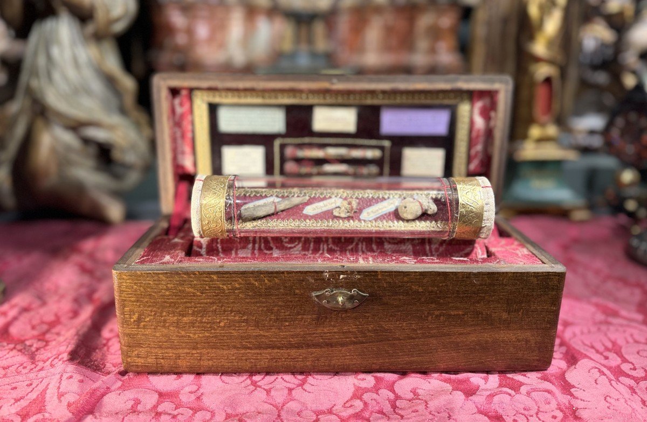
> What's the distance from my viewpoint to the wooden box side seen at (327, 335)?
about 16.2 inches
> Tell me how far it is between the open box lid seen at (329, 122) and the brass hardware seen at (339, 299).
about 6.9 inches
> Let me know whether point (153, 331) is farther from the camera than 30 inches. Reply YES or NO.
NO
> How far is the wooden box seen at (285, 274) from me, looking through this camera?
about 15.5 inches
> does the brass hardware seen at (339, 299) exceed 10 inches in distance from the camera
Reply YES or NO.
YES
